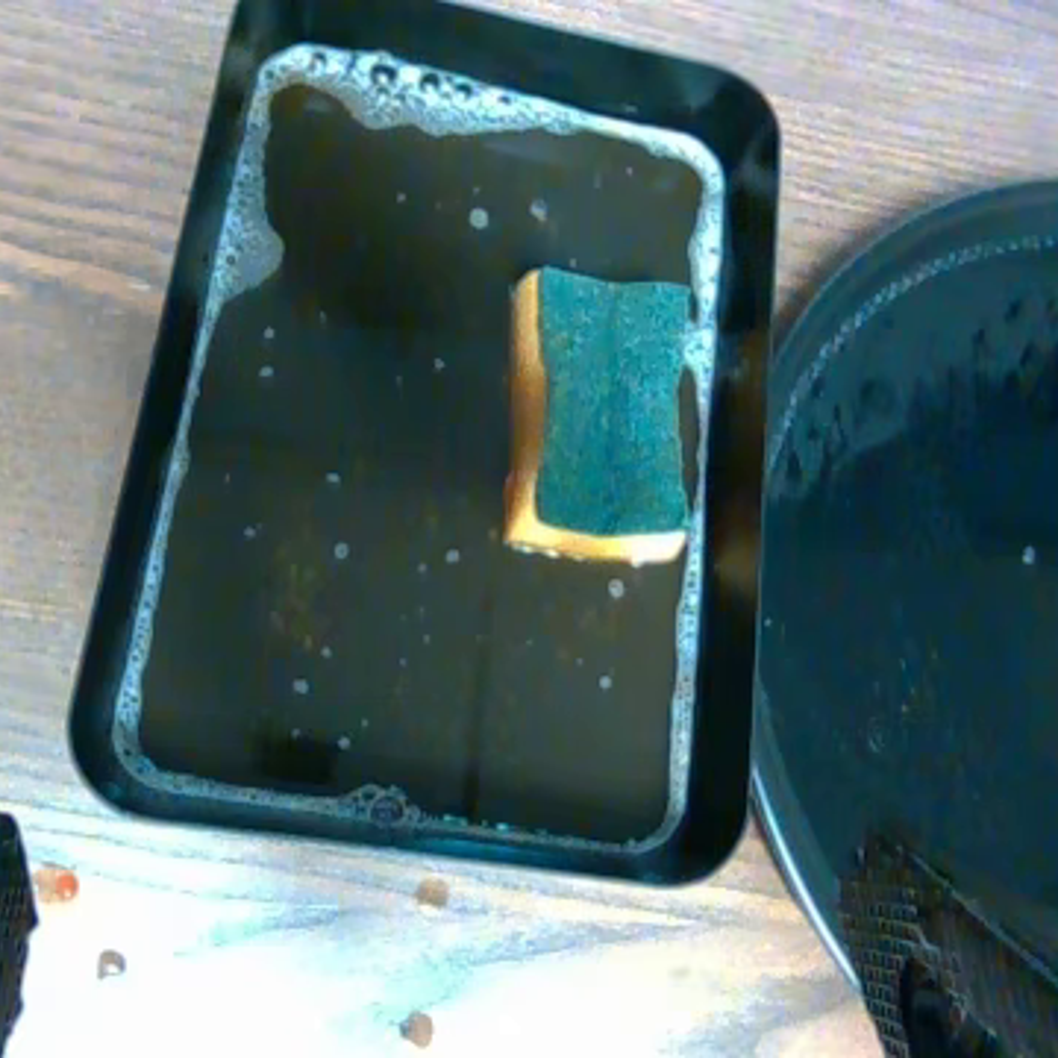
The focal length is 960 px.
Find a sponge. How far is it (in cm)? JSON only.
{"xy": [598, 474], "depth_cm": 29.6}
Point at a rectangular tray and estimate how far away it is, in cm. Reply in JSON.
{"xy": [603, 77], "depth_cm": 33.6}
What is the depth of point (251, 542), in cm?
29.6
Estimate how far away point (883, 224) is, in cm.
37.2
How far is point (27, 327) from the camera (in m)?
0.307
